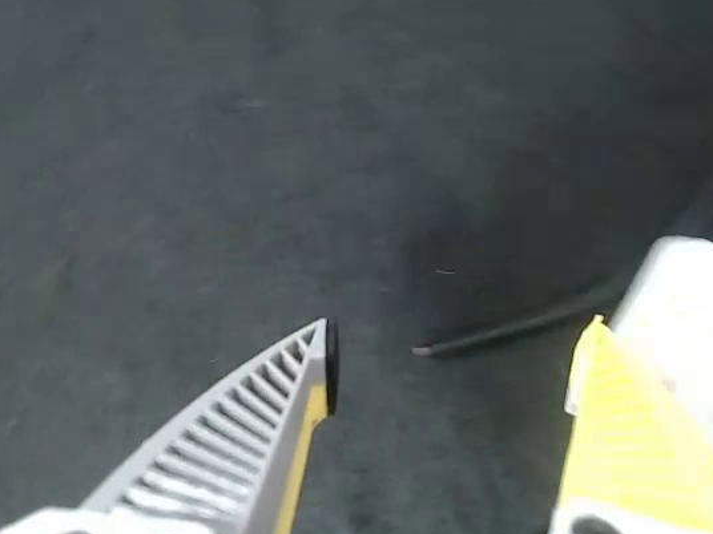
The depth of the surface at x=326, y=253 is 17.2 cm.
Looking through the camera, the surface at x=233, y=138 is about 17.9 cm away.
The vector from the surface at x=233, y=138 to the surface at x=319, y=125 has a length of 2.6 cm.
